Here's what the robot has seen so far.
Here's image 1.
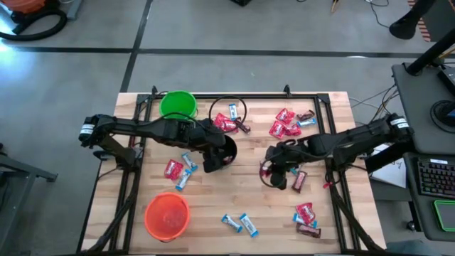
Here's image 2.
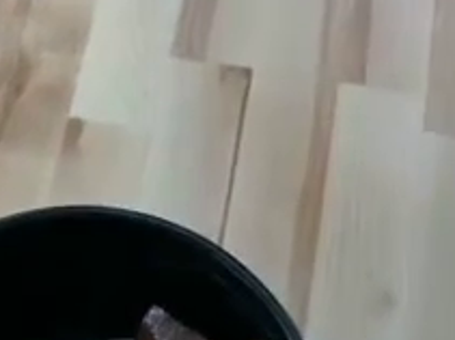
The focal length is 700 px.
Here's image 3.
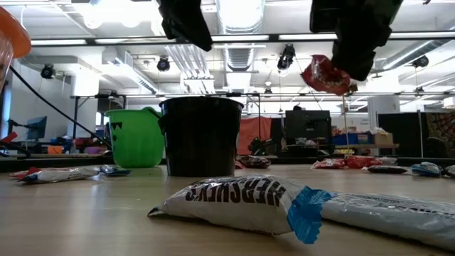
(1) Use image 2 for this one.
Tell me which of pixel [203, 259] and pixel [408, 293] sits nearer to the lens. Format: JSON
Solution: {"result": "pixel [203, 259]"}
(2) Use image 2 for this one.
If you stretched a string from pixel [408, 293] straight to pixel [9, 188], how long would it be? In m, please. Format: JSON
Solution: {"result_m": 0.196}
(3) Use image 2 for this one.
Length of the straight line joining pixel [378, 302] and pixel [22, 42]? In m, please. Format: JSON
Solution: {"result_m": 0.223}
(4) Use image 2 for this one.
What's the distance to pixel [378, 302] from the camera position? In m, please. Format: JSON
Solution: {"result_m": 0.329}
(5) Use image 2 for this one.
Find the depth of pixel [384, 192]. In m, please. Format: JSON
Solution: {"result_m": 0.351}
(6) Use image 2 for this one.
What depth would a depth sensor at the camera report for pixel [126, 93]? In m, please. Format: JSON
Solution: {"result_m": 0.361}
